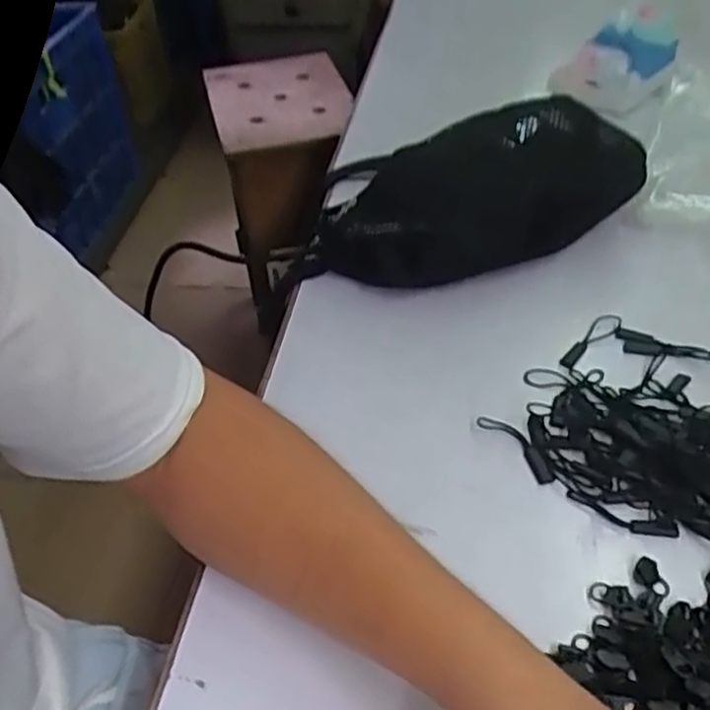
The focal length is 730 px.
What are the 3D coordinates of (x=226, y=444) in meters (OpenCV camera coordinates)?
(-0.064, 0.044, 0.362)

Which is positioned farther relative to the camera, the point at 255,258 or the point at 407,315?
the point at 255,258

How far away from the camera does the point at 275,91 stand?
4.201ft

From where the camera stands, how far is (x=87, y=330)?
323 millimetres

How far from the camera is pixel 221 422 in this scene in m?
0.368

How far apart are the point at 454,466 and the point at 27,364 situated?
246 mm

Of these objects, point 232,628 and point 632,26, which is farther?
point 632,26

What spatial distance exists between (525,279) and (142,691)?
38.2 centimetres

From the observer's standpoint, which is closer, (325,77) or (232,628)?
(232,628)

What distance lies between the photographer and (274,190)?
1168 millimetres

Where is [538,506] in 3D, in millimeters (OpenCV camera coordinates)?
(104, 86, 413)

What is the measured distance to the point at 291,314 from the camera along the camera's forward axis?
1.736 ft

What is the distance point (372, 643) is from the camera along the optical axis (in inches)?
12.26

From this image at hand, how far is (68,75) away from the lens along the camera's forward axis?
1.680 m

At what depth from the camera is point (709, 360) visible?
474 millimetres

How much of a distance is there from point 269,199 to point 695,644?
0.985 metres

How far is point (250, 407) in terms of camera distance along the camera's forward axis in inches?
14.76

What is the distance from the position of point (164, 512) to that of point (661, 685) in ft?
0.809

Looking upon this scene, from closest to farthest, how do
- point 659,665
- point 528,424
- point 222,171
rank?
point 659,665
point 528,424
point 222,171

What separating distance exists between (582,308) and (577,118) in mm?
173

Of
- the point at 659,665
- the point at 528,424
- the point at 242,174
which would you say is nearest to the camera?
the point at 659,665

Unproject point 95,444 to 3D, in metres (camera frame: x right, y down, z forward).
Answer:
(-0.115, 0.040, 0.324)

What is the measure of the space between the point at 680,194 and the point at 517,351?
20.9cm
